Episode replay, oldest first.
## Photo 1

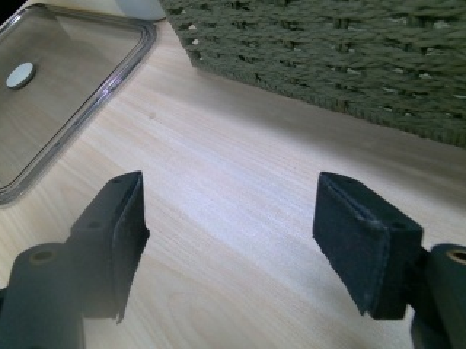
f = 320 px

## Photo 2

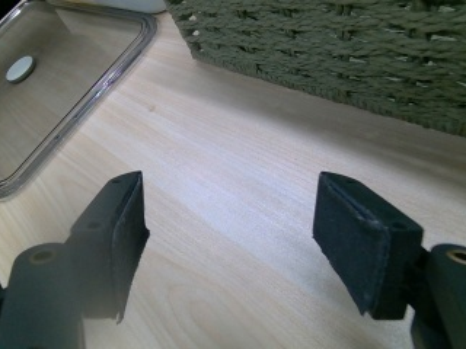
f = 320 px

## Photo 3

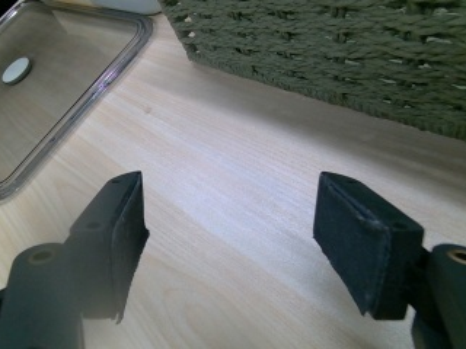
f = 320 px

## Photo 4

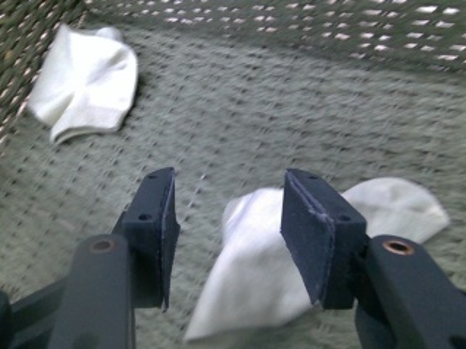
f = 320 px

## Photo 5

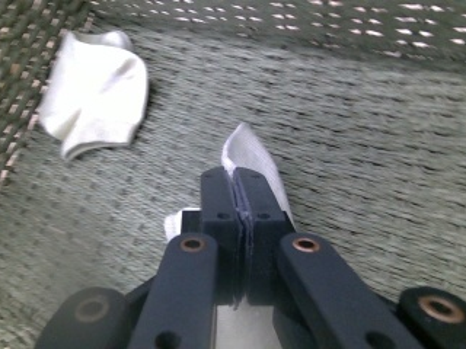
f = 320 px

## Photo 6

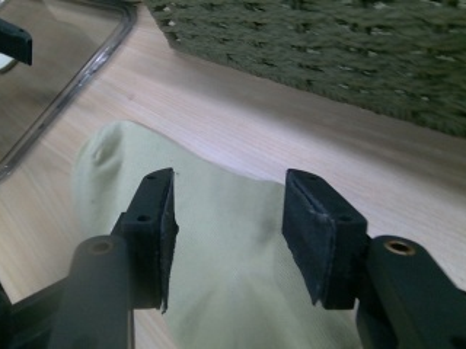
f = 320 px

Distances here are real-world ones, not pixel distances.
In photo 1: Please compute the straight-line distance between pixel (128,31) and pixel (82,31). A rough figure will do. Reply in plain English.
The actual distance between pixel (128,31) and pixel (82,31) is close to 8 cm.
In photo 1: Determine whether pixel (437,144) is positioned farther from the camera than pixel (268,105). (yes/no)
no
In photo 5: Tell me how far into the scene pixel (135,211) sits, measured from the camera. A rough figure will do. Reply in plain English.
By my estimate, pixel (135,211) is 22 cm from the camera.
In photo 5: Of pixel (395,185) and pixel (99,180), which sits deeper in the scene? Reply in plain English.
Between pixel (395,185) and pixel (99,180), the one lying at greater depth is pixel (99,180).
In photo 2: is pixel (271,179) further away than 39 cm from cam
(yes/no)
no
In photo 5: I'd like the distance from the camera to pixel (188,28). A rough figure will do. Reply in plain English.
The picture puts pixel (188,28) at a depth of 25 cm.
